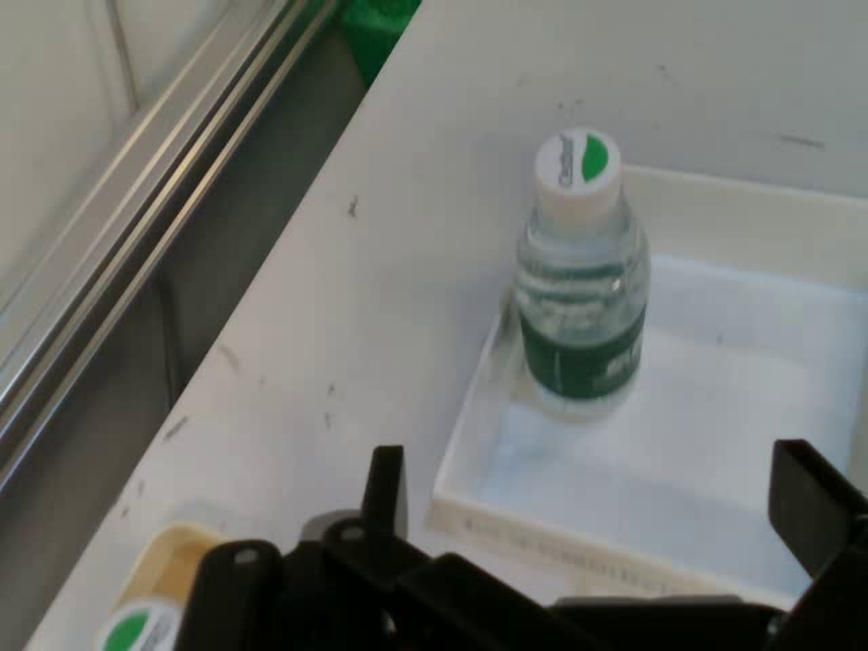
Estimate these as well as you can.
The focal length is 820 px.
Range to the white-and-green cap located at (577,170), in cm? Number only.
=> 30.6
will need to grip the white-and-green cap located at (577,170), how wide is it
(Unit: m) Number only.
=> 0.031
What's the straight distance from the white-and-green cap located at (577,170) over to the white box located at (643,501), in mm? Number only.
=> 203
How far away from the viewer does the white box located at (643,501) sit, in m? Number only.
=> 0.430
